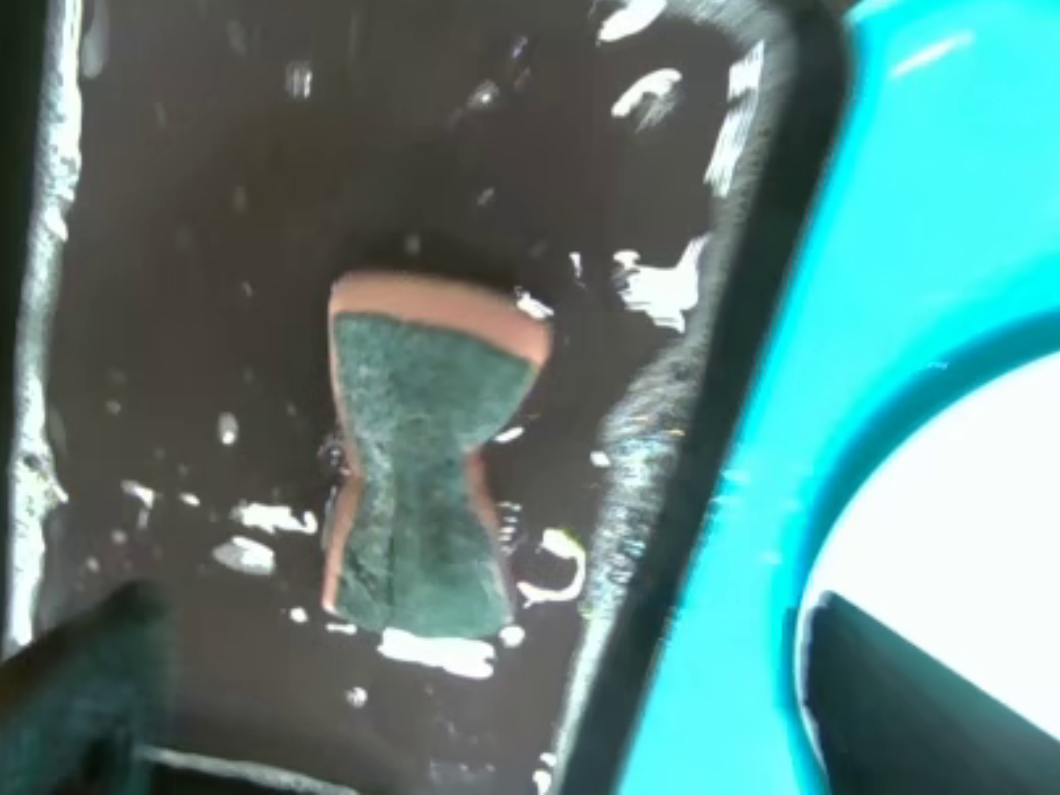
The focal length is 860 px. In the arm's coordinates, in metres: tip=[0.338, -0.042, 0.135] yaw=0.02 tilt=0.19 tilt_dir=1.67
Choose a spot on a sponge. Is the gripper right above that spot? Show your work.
Sponge: pixel (439, 350)
Where the gripper would land: (484, 343)
Gap right in the picture ≈ -0.010 m
Gap up in the picture ≈ -0.002 m
Picture right, in the arm's axes = (cos(yaw), sin(yaw)) = (cos(0.02), sin(0.02)) = (1.000, 0.020)
Picture up, in the arm's axes = (-sin(yaw), cos(yaw)) = (-0.020, 1.000)
Move = gap right · picture right + gap up · picture up = -0.010 · (1.000, 0.020) + (-0.002) · (-0.020, 1.000) = (-0.010, -0.002) m
Goal = tip + move = (0.338, -0.042) + (-0.010, -0.002) = (0.328, -0.044) m
Length of the move = √((-0.010)² + (-0.002)²) = 0.010 m
Lined up (within 0.02 m)? 0.010 < 0.02, so yes
